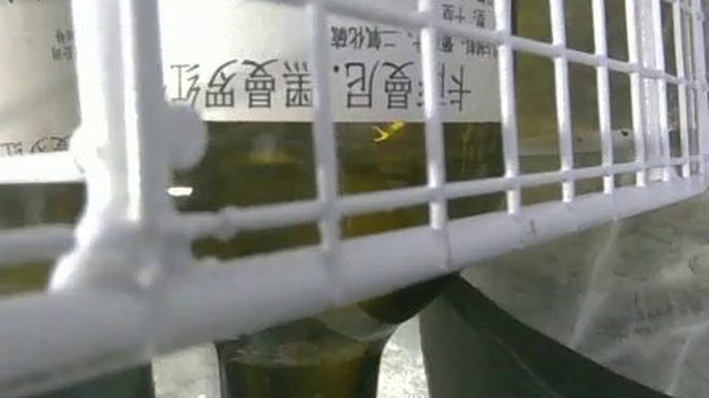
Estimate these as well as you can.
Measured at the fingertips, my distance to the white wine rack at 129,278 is 9.9 centimetres.
